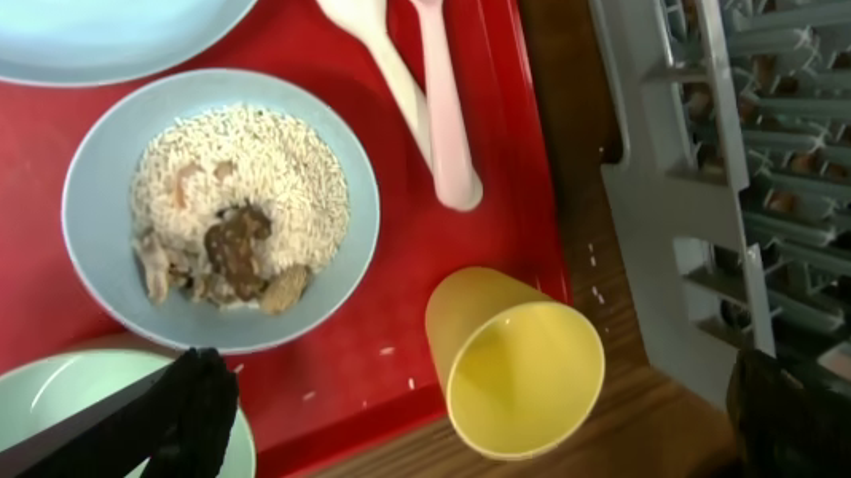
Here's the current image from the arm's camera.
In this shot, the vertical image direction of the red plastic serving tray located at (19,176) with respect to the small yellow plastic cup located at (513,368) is up.
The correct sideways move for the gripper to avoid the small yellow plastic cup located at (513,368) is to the left.
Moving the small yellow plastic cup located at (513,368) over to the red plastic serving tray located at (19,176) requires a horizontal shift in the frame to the left.
